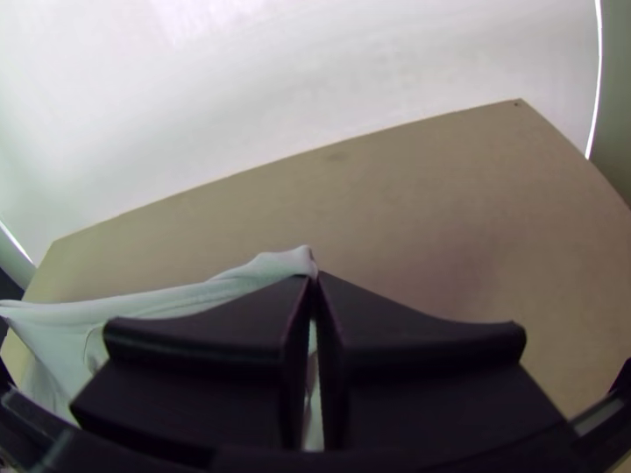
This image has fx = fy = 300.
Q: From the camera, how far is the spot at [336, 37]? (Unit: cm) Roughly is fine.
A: Around 35 centimeters.
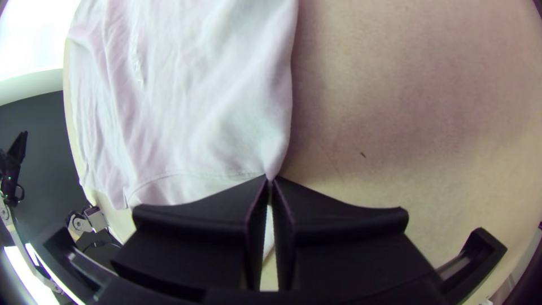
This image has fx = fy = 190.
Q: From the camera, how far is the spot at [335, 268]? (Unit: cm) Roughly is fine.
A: Around 3 centimeters.
